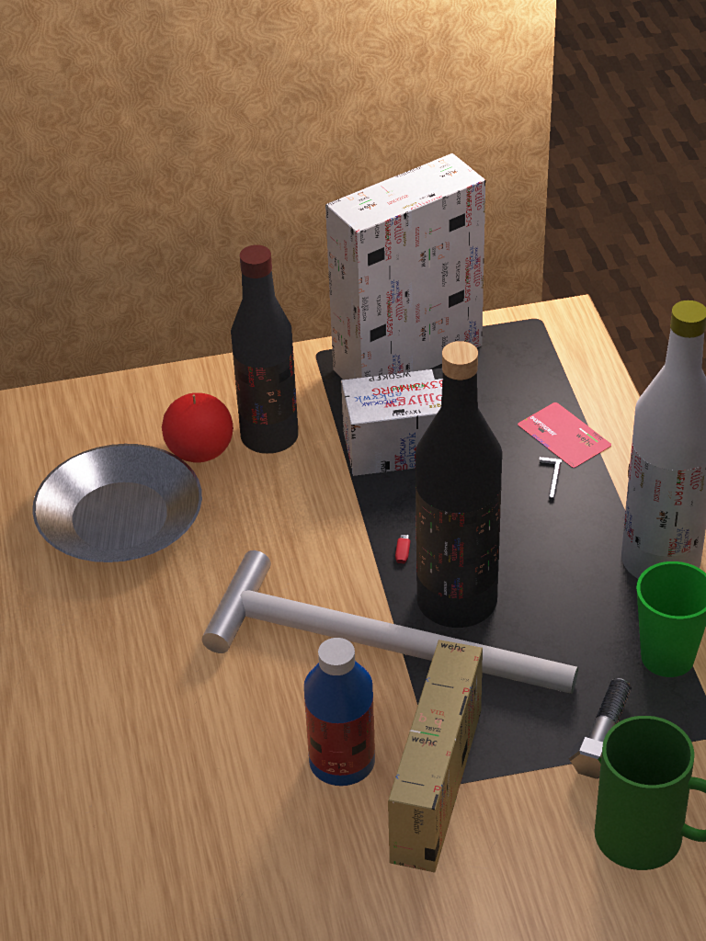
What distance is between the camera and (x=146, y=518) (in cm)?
191.5

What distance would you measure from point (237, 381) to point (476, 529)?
343 millimetres

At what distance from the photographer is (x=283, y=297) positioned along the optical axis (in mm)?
2320

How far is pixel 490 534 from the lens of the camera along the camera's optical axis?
1.736m

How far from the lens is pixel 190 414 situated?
1.934 m

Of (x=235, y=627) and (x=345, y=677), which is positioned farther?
(x=235, y=627)

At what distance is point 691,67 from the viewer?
3915 mm

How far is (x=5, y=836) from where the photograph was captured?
1.648m

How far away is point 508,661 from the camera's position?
174.1cm

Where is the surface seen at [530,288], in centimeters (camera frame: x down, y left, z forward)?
(-22.5, -21.9, 239.5)

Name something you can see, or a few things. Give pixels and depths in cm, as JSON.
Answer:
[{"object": "hex key", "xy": [554, 474], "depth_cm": 194.1}, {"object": "box", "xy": [388, 418], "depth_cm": 191.1}]

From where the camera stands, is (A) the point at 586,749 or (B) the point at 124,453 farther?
(B) the point at 124,453

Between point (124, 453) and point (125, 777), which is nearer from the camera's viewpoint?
point (125, 777)

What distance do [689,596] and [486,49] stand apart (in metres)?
0.721

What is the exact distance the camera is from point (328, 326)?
7.763ft

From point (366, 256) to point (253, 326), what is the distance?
0.446 feet

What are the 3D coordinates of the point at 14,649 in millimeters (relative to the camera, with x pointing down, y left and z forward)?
(166, 314, 1801)

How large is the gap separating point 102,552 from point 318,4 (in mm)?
638
